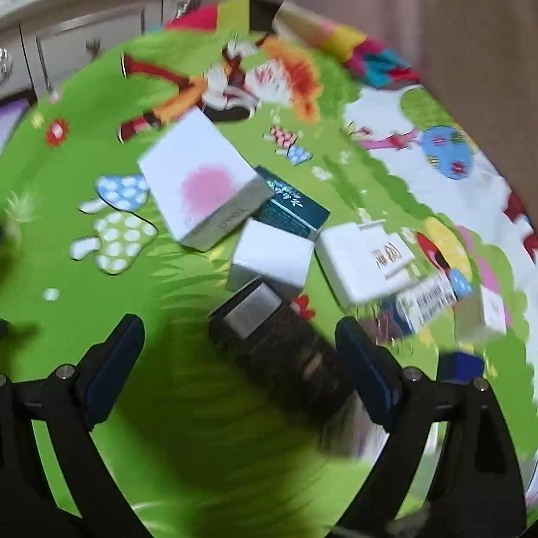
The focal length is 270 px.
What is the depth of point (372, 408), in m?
0.069
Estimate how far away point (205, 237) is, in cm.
17.6
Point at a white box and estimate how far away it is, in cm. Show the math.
Location: (203, 186)
Edges: (162, 215), (235, 149)
Size in pixels = √((235 - 162)² + (215 - 149)²) = 98 px
True size ≈ 6.4 cm
Distance = focal length × true size / size in pixels = 270 × 6.4 / 98 = 17.6 cm
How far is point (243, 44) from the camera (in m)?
0.265
